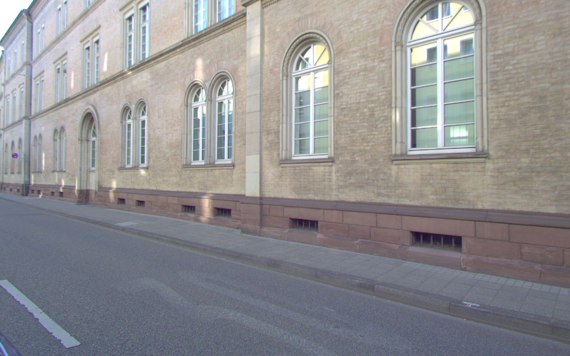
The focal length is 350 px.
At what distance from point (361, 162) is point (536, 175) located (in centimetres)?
280

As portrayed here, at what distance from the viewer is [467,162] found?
5.66 m

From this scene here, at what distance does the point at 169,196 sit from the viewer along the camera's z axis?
1227 centimetres

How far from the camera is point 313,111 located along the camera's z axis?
318 inches

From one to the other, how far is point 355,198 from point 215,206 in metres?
4.98

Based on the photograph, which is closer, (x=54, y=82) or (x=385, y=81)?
(x=385, y=81)

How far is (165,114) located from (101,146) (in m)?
6.26

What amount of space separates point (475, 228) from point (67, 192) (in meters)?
21.5

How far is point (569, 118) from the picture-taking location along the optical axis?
15.8 feet

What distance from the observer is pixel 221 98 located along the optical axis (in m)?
10.8

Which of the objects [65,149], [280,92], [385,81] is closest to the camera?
[385,81]

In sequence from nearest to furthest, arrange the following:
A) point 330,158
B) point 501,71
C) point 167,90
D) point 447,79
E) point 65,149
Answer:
point 501,71 < point 447,79 < point 330,158 < point 167,90 < point 65,149

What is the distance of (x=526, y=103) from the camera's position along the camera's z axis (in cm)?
511

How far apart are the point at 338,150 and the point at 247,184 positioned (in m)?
2.81

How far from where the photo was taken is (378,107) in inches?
263

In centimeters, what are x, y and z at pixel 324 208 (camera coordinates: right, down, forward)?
(82, 62, 745)

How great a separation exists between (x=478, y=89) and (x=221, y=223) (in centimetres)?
719

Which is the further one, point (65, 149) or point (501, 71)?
point (65, 149)

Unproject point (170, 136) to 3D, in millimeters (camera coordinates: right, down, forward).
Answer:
(-4116, -1463, 12589)

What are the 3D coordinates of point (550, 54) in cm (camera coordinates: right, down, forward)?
(370, -168, 495)

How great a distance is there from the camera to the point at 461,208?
5.71 metres

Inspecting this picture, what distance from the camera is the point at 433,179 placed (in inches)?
238

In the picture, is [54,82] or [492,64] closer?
[492,64]
